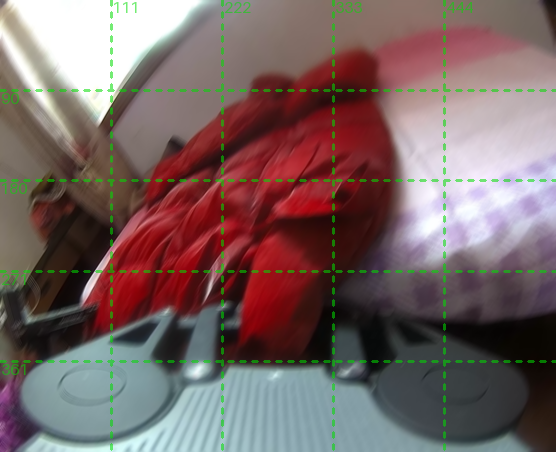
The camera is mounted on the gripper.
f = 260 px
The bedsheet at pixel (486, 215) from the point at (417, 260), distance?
0.043 m.
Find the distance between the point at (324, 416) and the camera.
0.043 m.
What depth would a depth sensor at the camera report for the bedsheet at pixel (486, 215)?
0.095 m.
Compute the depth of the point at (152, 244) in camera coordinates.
0.252 m.
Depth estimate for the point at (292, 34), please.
0.528 m.
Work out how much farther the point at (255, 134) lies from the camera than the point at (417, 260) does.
0.238 m.
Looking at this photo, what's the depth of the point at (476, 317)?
0.086 m.
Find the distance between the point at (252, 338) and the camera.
0.086 m.
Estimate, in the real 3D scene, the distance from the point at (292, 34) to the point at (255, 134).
0.427 m.
